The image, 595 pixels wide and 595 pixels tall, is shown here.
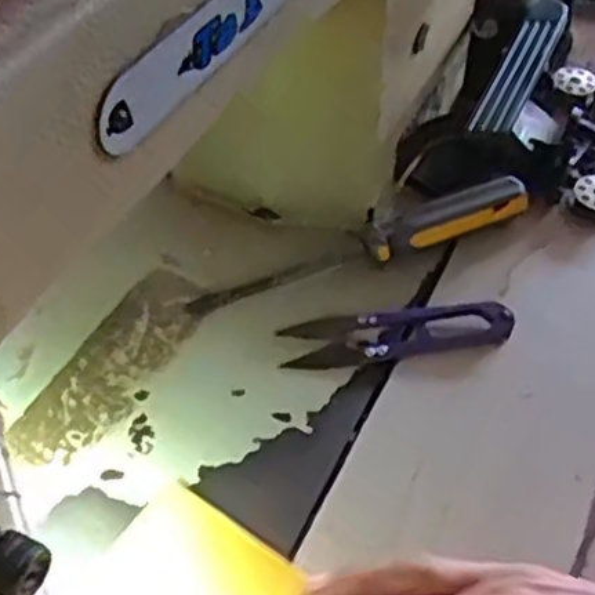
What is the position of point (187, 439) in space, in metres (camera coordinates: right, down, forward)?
(-0.043, 0.056, 0.348)

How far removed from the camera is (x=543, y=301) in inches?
15.52

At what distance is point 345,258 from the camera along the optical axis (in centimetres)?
40.1

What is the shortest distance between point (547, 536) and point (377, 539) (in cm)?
6.5

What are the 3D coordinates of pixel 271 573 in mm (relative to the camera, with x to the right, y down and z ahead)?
(-9, 96, 310)

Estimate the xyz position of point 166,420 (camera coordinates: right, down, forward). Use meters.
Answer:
(-0.052, 0.049, 0.353)

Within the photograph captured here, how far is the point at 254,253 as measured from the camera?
40.3cm

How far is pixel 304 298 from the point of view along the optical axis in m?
0.390

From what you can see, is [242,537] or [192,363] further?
[192,363]

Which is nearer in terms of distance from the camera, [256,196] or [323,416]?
[323,416]

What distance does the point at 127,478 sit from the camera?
0.336 meters

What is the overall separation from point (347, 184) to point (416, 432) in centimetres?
12.7

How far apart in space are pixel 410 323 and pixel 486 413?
0.168 ft

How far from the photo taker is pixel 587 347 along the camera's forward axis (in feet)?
1.253

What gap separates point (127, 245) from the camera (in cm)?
40.9

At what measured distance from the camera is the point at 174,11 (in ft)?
0.643

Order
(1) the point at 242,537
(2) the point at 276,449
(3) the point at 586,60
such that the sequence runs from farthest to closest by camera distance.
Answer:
(3) the point at 586,60, (2) the point at 276,449, (1) the point at 242,537

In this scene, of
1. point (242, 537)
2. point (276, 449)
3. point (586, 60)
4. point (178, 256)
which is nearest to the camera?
point (242, 537)

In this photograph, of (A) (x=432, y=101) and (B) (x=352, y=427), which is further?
(A) (x=432, y=101)

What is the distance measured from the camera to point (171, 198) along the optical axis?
437 mm

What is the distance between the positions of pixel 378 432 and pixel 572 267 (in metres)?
0.135

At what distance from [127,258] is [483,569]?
0.210 metres

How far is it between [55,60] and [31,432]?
21.2cm
